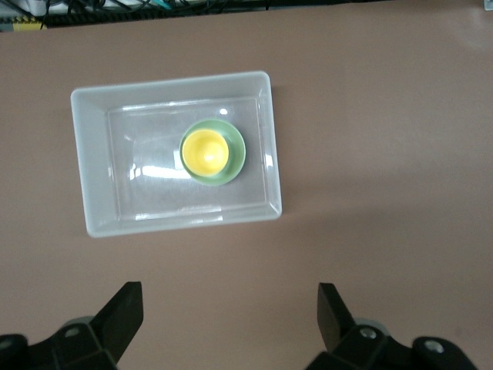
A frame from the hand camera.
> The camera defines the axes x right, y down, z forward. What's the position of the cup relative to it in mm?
(-72, -62, 501)
